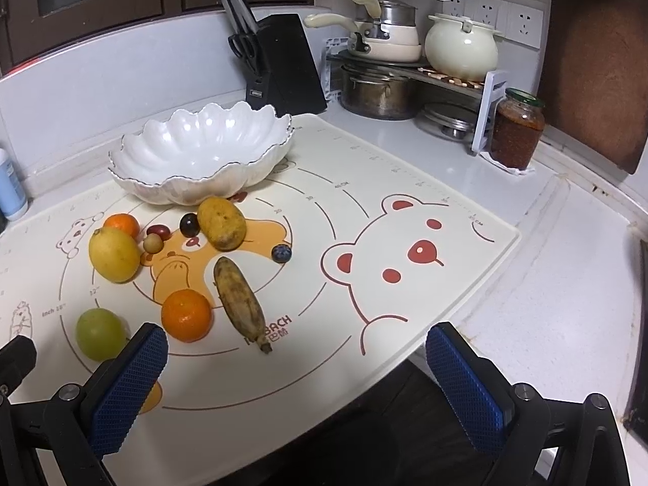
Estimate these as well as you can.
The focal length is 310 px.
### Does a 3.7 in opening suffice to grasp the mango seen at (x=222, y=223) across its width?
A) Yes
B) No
A

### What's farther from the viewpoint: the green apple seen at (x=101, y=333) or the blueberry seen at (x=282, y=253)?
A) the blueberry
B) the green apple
A

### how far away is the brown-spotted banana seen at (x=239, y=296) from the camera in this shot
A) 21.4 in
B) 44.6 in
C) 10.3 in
C

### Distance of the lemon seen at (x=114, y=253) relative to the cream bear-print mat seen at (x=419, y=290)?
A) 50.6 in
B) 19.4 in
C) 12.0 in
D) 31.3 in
C

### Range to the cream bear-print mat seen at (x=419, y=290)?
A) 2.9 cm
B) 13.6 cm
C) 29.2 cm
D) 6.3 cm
C

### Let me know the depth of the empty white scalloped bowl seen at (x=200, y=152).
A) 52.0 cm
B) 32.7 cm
A

